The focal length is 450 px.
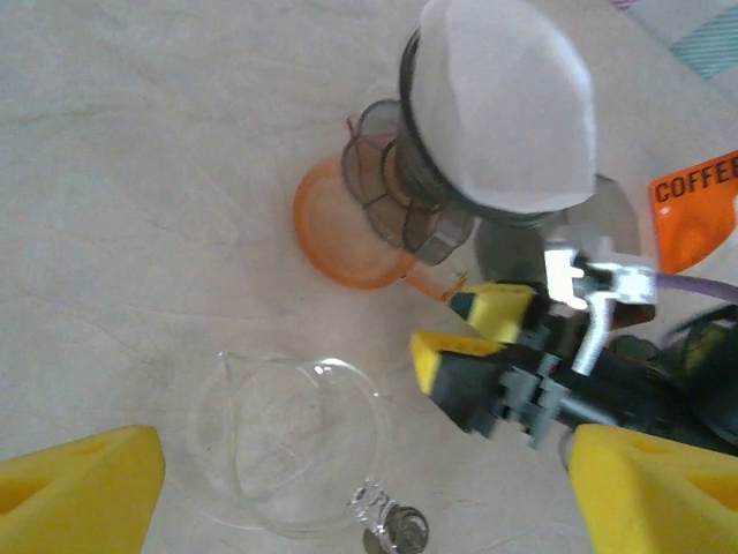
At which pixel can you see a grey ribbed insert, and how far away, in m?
(398, 196), 0.254 m

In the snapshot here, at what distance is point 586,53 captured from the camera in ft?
1.72

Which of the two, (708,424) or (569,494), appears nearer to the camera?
(708,424)

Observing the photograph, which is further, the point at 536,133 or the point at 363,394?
the point at 363,394

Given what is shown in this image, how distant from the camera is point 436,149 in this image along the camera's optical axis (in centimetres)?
18.5

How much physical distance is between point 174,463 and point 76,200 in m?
0.17

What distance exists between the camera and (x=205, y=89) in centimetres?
31.9

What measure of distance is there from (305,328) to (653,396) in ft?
0.70

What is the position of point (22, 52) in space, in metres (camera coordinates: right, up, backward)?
(-0.207, 0.138, -0.273)

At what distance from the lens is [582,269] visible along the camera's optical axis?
24.4cm

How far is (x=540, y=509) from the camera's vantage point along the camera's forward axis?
374mm

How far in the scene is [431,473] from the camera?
338 mm

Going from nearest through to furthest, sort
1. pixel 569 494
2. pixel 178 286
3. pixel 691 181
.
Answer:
1. pixel 178 286
2. pixel 569 494
3. pixel 691 181

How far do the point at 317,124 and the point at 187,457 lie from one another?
0.828 feet

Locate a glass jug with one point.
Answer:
(283, 443)

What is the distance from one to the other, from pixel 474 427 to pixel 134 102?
0.995ft

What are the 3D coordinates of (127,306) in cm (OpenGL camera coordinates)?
(-14.2, -1.7, -27.2)

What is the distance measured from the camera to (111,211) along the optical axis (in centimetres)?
27.8

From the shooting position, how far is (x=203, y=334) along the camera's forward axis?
11.33 inches
